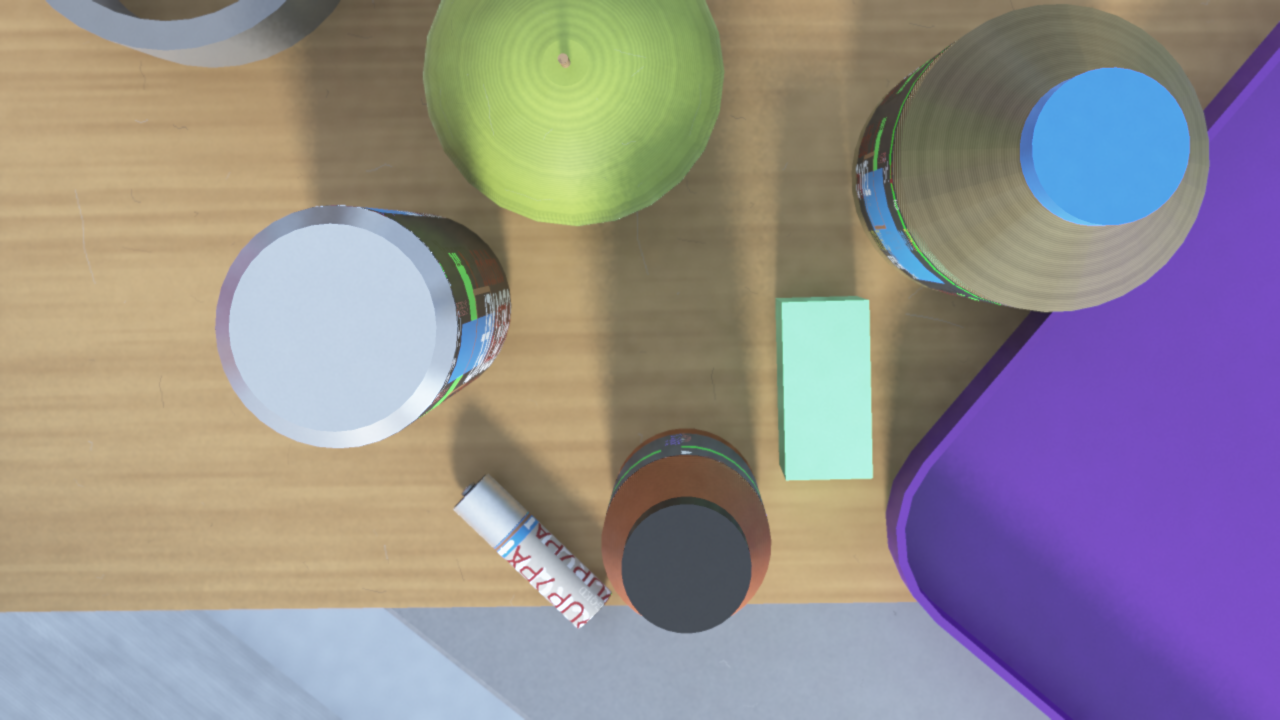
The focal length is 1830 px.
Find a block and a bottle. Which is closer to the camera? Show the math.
Block: at (824, 387), depth ≈ 49.3 cm
Bottle: at (686, 531), depth ≈ 42.1 cm
Comparison: 42.1 < 49.3
Closer: bottle
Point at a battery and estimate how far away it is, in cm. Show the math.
Location: (532, 550)
Endpoints: (466, 487), (596, 611)
Apparent span = sqrt((596 - 466)^2 + (611 - 487)^2) = 180 px
Real span ≈ 5.1 cm
Distance = focal length * real span / apparent span = 1830 * 5.1 / 180 = 51.9 cm
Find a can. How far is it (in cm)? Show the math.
Location: (358, 321)
Endpoints: (352, 446), (372, 208)
Apparent span = sqrt((372 - 352)^2 + (446 - 208)^2) = 239 px
Real span ≈ 5.2 cm
Distance = focal length * real span / apparent span = 1830 * 5.2 / 239 = 39.8 cm
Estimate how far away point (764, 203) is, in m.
0.525
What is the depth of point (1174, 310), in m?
0.521
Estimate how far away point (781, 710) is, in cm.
53.5
